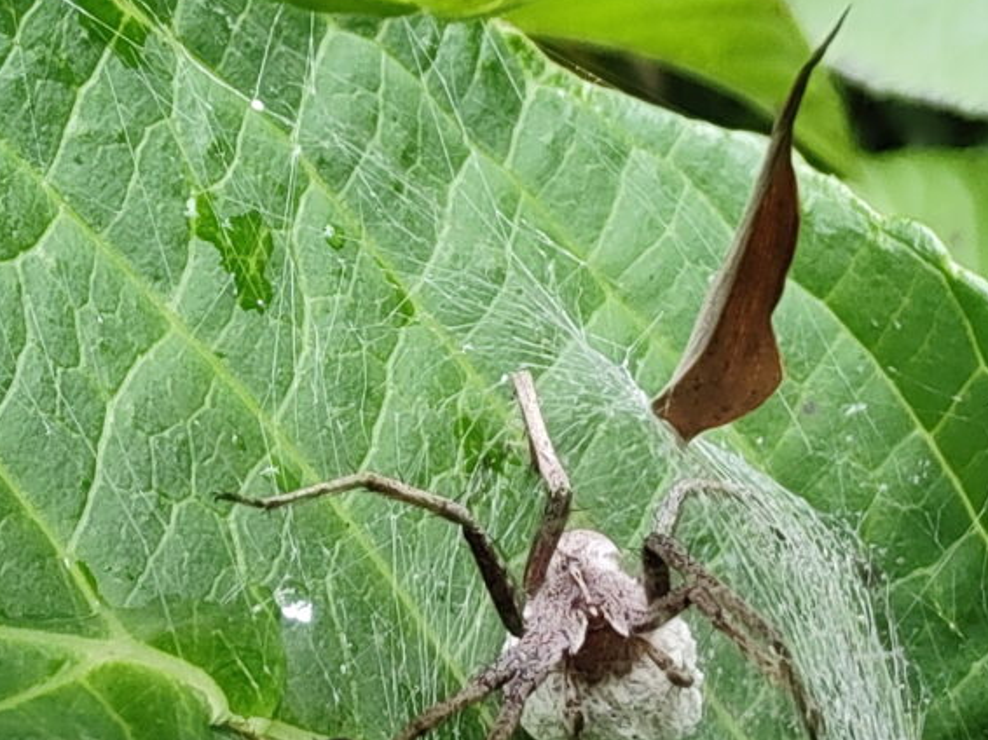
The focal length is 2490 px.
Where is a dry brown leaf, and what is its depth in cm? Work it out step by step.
Location: (742, 297)
Endpoints: (700, 433), (838, 21)
Span in pixels = √((838 − 700)² + (433 − 21)²) = 434 px
Actual span ≈ 2.6 cm
Distance = focal length × actual span / span in pixels = 2490 × 2.6 / 434 = 14.9 cm
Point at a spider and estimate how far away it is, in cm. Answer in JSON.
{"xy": [568, 641], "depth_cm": 17.9}
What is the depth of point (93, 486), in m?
0.140
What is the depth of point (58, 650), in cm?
13.6
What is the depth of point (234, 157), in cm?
15.2
